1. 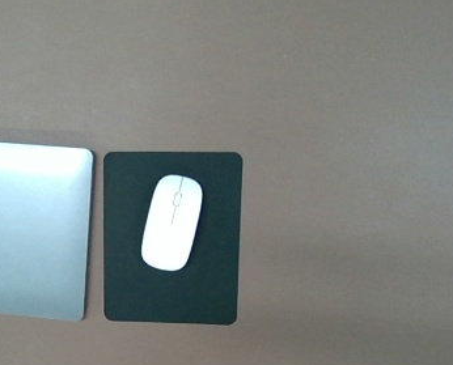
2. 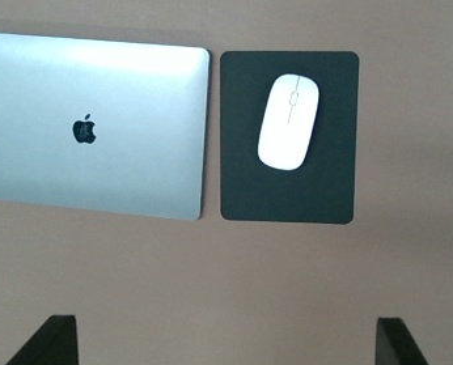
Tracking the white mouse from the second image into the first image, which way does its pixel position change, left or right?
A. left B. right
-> A
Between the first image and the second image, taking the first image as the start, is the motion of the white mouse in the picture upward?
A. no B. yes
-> B
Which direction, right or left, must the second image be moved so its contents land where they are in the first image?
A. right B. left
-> B
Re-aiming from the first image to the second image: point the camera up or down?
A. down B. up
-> A
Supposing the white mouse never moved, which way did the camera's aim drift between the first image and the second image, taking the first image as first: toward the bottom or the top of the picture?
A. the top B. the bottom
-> B
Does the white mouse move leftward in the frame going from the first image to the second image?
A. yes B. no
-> B
